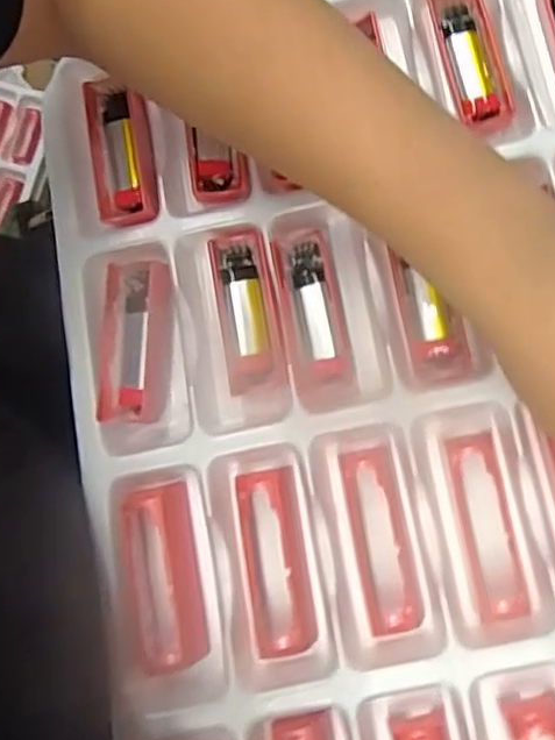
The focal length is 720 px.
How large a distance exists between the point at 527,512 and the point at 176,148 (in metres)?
0.248

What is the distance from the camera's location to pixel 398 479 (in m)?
0.357

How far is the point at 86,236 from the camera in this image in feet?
1.249

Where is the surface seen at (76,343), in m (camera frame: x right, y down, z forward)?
(-0.099, -0.016, 0.376)

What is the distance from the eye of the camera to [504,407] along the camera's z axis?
34.5cm

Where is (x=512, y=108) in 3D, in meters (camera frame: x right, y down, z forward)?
(0.120, -0.132, 0.341)

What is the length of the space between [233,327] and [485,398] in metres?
0.129

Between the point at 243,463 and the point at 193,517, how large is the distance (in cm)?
3.4

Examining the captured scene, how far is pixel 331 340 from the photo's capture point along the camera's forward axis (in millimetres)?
363

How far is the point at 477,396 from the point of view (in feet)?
1.140

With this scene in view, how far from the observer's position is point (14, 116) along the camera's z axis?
3.580 ft

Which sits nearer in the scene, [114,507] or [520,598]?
[520,598]

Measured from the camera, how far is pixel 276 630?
35.4cm

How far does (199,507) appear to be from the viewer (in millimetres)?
381

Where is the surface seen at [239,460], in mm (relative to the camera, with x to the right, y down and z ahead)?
(-18, 41, 378)

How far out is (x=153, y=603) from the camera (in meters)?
0.369

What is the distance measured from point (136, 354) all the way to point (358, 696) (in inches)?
7.21

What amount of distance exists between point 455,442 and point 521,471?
0.034 metres

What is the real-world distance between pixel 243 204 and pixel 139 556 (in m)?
0.176

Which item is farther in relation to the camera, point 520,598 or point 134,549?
point 134,549
